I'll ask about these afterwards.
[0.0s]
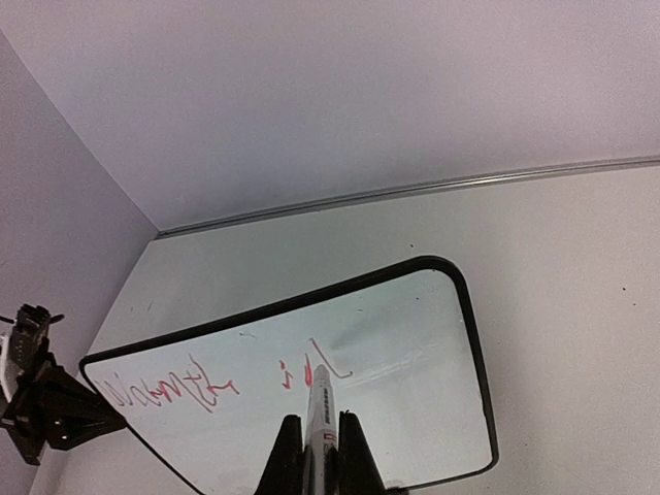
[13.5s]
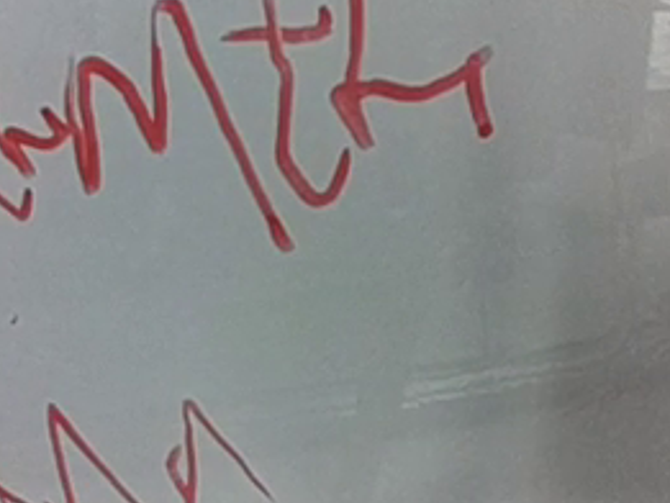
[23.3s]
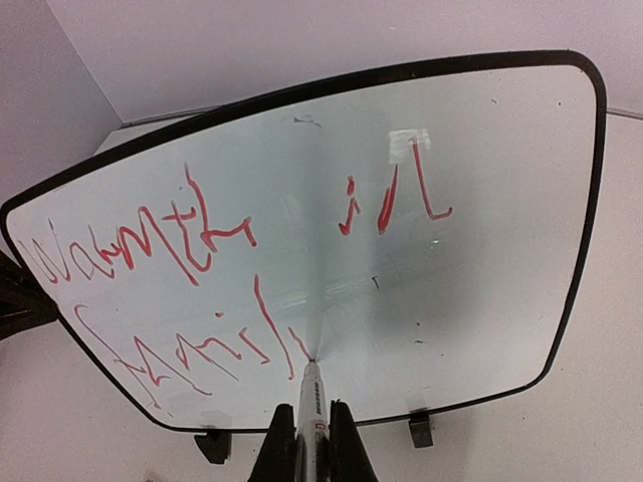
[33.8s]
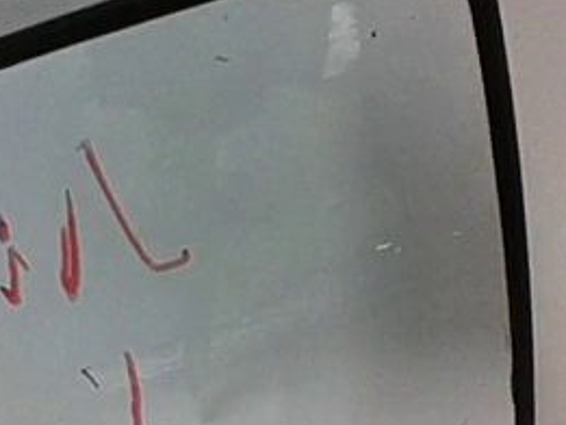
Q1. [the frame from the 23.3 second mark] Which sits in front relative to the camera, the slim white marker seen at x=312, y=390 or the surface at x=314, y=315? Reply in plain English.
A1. Comparing how far the slim white marker seen at x=312, y=390 and the surface at x=314, y=315 are from the camera, the nearer is the slim white marker seen at x=312, y=390.

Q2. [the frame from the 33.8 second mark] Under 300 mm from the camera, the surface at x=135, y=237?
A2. yep

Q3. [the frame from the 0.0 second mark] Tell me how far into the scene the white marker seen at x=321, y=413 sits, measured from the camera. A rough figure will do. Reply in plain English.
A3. The range from the camera to the white marker seen at x=321, y=413 is 110 mm.

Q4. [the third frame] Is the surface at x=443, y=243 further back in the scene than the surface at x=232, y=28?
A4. nope

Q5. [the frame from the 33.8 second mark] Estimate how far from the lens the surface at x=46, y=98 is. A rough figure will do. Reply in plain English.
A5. The distance between the lens and the surface at x=46, y=98 is 139 mm.

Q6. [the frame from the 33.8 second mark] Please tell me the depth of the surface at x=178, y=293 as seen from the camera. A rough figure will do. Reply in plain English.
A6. The estimated depth of the surface at x=178, y=293 from the camera is 167 mm.

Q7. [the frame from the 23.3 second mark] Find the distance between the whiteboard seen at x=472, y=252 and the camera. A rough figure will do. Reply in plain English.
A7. The whiteboard seen at x=472, y=252 sits 137 mm from the camera.

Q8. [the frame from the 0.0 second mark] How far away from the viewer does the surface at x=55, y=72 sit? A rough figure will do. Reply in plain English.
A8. The estimated depth of the surface at x=55, y=72 from the camera is 515 mm.

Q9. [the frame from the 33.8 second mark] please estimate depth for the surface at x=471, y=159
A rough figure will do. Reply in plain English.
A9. The distance between the lens and the surface at x=471, y=159 is 155 mm.

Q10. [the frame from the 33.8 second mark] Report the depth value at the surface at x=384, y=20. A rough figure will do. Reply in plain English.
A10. The distance from the camera to the surface at x=384, y=20 is 138 mm.

